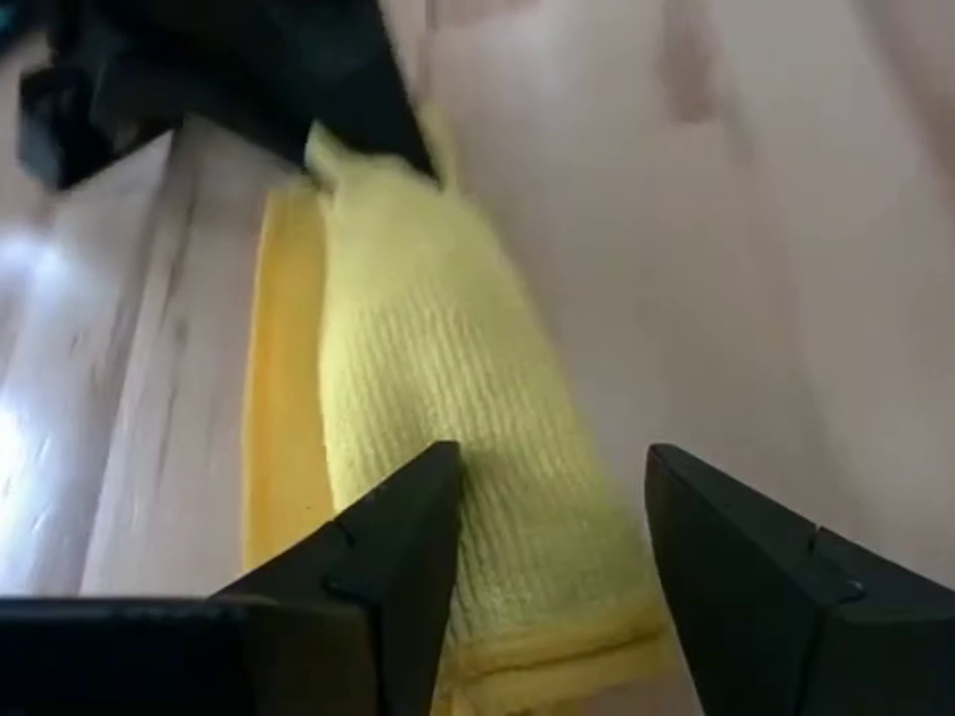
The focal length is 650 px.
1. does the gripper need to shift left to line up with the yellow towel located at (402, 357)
Yes.
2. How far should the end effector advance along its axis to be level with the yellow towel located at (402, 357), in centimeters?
About 2.6 centimeters.
